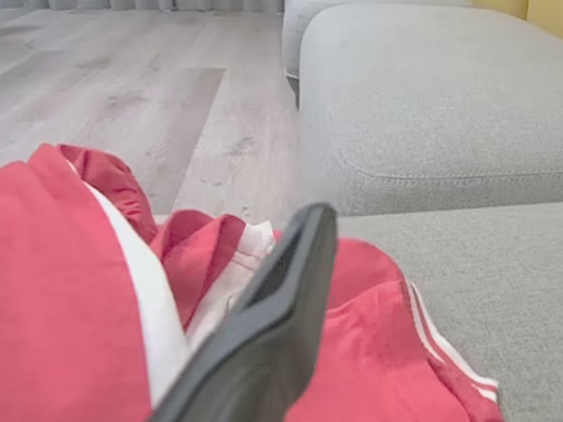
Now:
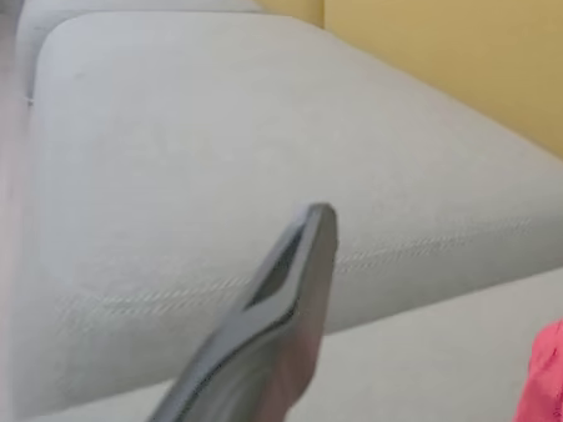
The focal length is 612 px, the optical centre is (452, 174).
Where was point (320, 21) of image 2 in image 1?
[523, 14]
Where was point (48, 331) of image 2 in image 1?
[338, 192]
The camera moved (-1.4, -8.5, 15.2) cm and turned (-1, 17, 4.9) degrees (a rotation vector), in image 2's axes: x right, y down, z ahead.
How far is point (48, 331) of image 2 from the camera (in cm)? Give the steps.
Match in image 1: (338, 192)
Lens distortion: too large to triangulate
Estimated depth ~ 41.9 cm
